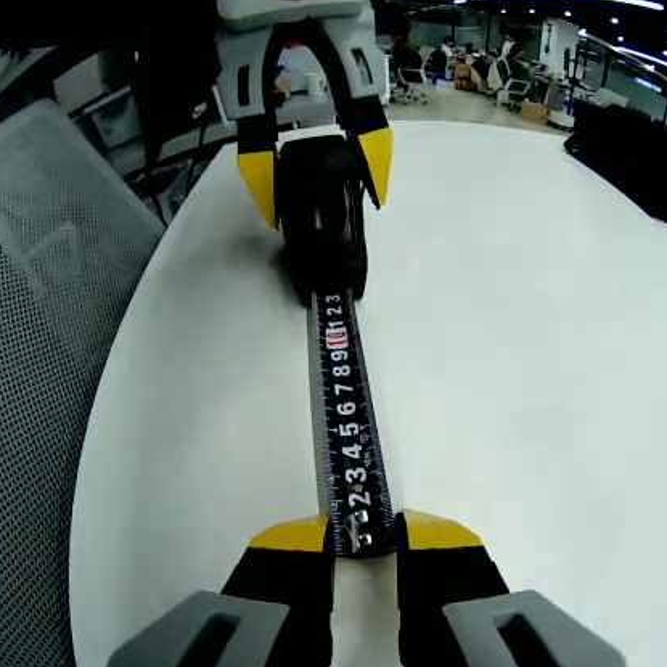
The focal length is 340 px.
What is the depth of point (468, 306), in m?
0.192
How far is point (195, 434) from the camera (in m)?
0.150
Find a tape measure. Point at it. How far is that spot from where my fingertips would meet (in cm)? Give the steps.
Where the fingertips would meet: at (365, 512), depth: about 12.5 cm
Tape measure: at (351, 463), depth: about 13.1 cm
Forward = object depth - fingertip depth = 13.1 - 12.5 = 0.6 cm
Right of the fingertips: about -0.6 cm
Down from the fingertips: about -1.9 cm
Total distance = sqrt(forward^2 + right^2 + down^2) = sqrt(0.6^2 + (-0.6)^2 + (-1.9)^2) = 2.1 cm
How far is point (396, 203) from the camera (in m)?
0.272
